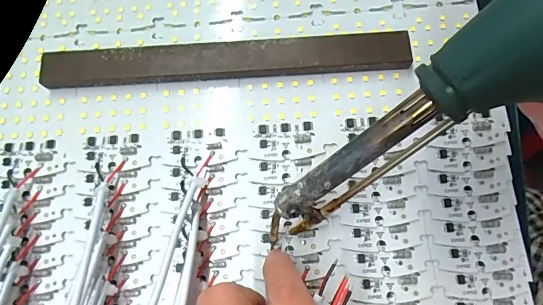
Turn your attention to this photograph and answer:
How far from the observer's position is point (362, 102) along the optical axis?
0.738ft

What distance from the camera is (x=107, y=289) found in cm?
20.6

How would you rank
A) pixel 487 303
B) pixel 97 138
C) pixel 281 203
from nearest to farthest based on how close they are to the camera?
pixel 281 203
pixel 487 303
pixel 97 138

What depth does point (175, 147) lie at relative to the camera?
0.733ft

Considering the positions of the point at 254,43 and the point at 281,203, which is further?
the point at 254,43

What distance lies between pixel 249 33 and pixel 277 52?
1.15 inches

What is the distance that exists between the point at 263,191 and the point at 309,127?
4.5cm

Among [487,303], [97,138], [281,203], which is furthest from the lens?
[97,138]

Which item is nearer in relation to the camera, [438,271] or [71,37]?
[438,271]

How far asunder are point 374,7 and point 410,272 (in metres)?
0.16

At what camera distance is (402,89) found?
0.739ft

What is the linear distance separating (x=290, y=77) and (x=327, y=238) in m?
0.10

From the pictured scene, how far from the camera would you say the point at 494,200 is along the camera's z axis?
0.21 meters

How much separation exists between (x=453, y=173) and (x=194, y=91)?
0.15m

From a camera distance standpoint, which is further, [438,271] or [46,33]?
[46,33]

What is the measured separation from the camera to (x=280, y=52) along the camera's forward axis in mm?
225

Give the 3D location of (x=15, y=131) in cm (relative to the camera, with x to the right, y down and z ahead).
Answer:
(-15.2, -1.3, 23.1)

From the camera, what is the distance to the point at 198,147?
22.3 cm

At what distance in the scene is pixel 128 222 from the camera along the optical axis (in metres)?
0.22

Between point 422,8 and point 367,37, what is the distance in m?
0.05

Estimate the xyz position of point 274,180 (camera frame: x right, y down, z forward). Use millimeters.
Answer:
(2, 16, 219)

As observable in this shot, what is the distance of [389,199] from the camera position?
0.22 meters

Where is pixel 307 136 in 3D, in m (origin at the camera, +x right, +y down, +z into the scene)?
(0.020, -0.009, 0.221)
